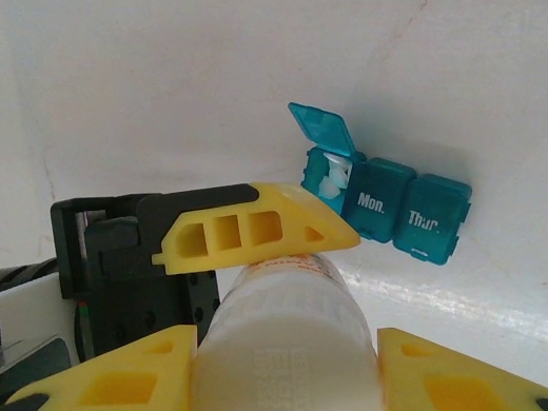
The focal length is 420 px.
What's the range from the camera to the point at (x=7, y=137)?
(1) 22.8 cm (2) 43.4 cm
2
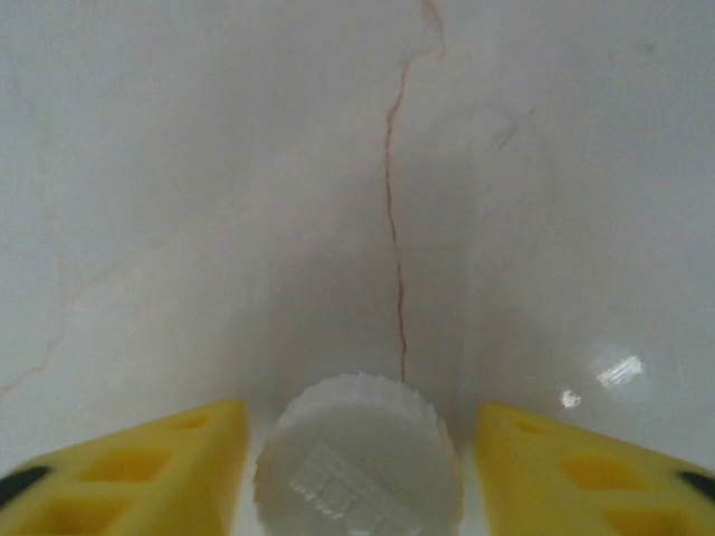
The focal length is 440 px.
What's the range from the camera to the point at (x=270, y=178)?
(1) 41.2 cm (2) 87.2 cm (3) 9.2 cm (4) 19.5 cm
3
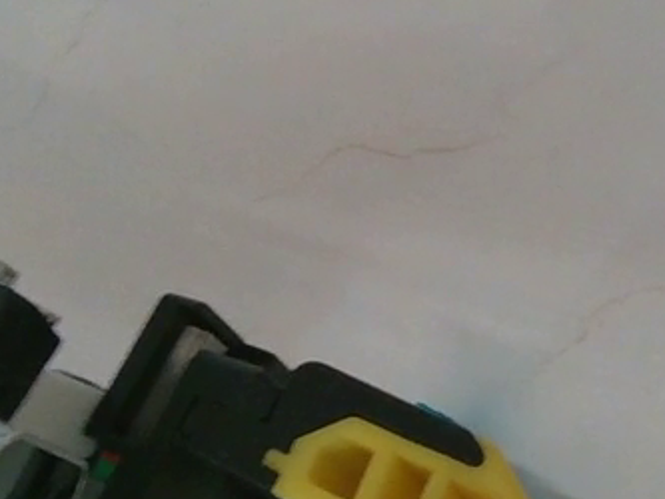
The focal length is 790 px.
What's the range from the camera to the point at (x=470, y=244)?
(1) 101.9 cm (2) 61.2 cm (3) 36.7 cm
3
